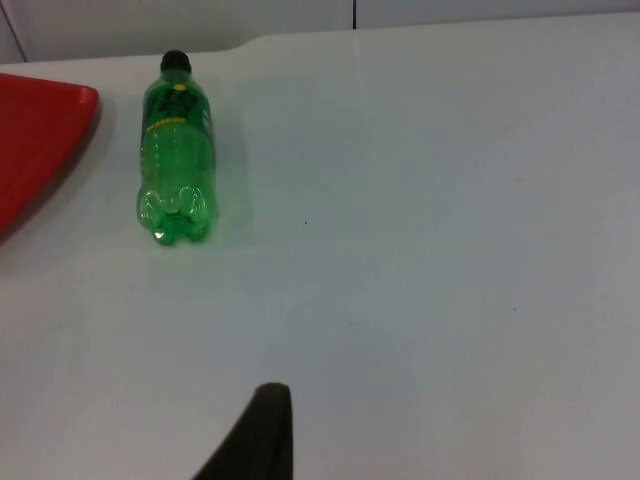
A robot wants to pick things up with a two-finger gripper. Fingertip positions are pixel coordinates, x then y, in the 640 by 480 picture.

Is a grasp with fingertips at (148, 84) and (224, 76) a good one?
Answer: No

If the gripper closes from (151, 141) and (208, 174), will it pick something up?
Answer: No

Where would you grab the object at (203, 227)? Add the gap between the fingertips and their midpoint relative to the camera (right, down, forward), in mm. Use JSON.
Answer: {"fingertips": [[136, 136], [223, 128]], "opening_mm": 80, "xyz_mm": [-128, -116, 567]}

